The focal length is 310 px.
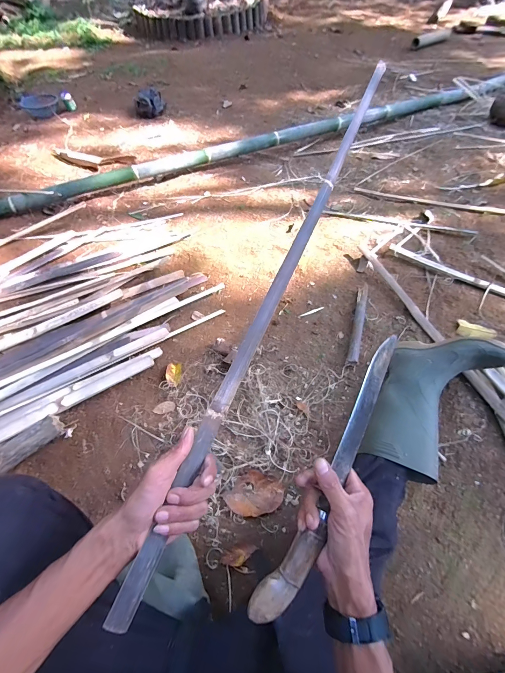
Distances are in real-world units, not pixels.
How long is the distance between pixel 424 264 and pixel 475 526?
2.660 feet

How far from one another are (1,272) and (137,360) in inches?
27.49

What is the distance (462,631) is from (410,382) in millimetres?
469

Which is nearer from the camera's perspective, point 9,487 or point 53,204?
point 9,487

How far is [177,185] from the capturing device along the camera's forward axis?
1.568 meters

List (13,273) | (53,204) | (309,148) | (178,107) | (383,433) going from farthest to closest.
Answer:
(178,107)
(309,148)
(53,204)
(13,273)
(383,433)

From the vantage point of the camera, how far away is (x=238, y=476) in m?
0.721

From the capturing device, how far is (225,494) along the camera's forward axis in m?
0.702

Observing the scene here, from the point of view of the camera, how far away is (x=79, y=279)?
111.0 cm

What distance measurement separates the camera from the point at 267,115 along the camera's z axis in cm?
220.4

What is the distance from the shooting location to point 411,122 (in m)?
2.026

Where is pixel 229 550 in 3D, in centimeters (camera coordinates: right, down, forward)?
(-4.9, 44.5, 64.3)

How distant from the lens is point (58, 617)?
29.1 cm

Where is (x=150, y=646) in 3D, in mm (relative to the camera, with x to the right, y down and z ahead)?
(-123, 374, 372)

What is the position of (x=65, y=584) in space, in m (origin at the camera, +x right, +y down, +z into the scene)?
(-0.179, 0.237, 0.295)

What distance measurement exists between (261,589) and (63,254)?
1.293m

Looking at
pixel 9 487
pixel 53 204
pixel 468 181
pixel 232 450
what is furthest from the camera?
pixel 468 181

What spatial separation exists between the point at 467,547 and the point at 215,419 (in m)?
0.655

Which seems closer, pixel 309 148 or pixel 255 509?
pixel 255 509

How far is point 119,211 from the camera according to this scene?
1.464 meters

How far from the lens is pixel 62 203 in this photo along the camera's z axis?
1423 millimetres

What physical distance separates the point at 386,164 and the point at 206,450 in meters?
1.929

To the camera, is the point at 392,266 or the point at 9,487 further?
the point at 392,266
